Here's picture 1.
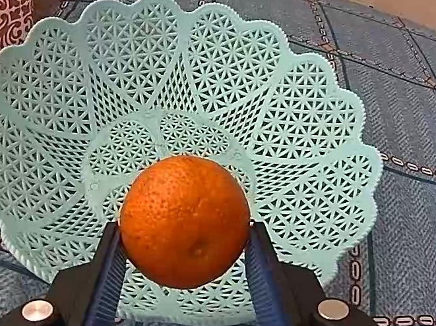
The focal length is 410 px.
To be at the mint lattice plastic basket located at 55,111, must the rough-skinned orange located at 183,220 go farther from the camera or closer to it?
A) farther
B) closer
A
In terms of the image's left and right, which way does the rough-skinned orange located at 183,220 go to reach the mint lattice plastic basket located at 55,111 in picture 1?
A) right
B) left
B
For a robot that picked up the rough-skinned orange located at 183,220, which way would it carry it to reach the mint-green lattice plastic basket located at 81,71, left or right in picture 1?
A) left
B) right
A
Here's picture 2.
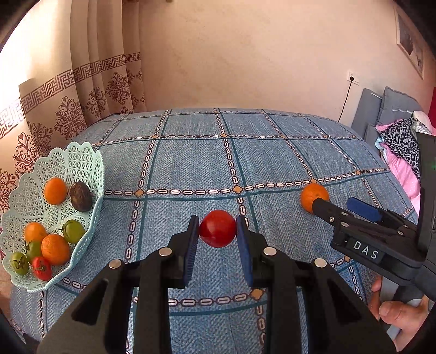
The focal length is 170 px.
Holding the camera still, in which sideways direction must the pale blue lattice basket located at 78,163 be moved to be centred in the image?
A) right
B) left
A
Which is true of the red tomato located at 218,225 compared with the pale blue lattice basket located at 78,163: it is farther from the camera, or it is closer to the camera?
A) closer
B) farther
A
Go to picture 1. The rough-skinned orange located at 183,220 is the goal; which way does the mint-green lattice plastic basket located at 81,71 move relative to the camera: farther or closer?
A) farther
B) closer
B
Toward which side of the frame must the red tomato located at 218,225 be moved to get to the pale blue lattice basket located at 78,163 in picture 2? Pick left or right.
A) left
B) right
A
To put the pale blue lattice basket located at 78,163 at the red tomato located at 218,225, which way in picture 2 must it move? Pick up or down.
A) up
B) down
B
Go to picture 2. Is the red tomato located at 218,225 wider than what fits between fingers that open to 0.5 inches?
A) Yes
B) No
A
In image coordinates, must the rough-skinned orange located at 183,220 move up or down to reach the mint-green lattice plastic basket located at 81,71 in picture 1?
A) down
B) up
B
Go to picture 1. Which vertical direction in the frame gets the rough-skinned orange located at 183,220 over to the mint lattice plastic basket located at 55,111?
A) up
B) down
A
